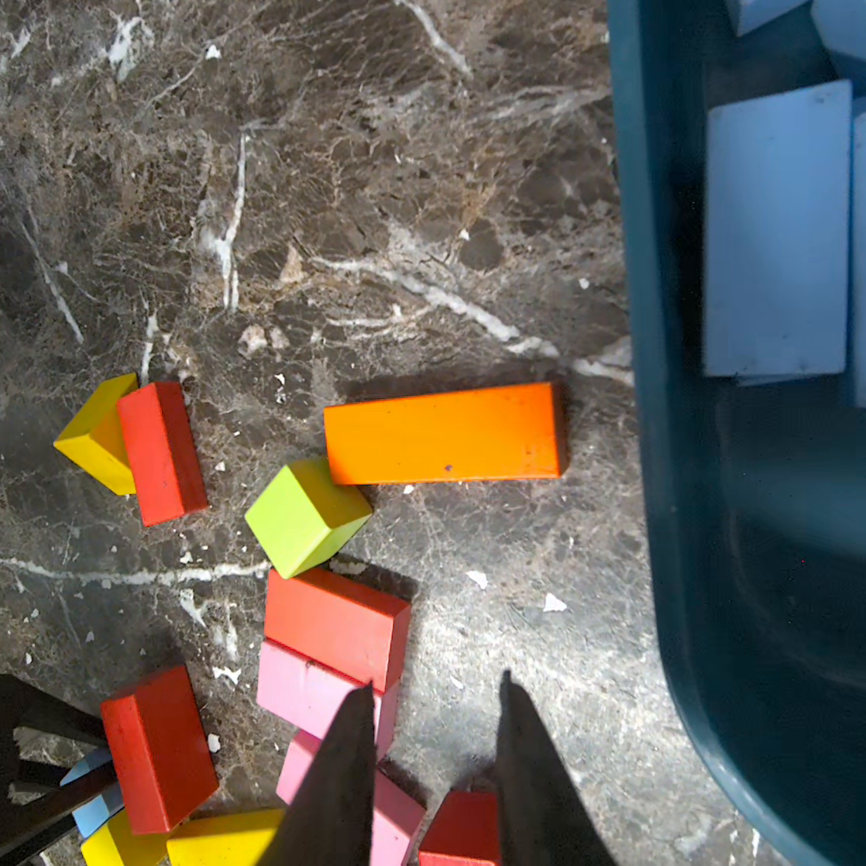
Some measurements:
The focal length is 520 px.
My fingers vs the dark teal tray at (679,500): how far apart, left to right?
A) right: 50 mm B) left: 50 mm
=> A) right: 50 mm
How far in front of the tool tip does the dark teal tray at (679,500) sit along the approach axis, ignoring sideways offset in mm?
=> 25 mm
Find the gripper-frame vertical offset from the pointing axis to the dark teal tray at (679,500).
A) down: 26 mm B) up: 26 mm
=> B) up: 26 mm
